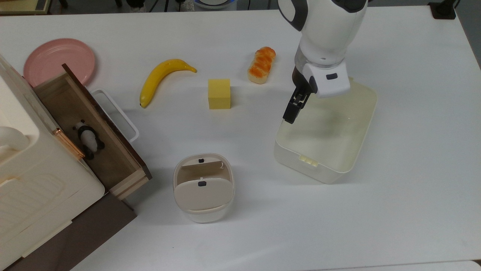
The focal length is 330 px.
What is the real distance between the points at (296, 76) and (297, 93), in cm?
4.3
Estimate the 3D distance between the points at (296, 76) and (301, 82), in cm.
1.6
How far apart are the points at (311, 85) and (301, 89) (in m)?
0.07
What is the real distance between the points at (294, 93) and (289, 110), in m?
0.05
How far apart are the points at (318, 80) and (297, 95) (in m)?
0.11
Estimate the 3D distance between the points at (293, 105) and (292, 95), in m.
0.04
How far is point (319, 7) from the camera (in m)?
0.52
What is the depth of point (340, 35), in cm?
54.0
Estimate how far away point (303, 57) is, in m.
0.62
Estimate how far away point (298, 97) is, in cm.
71.2
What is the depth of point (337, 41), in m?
0.55
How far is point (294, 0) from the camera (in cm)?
56.5
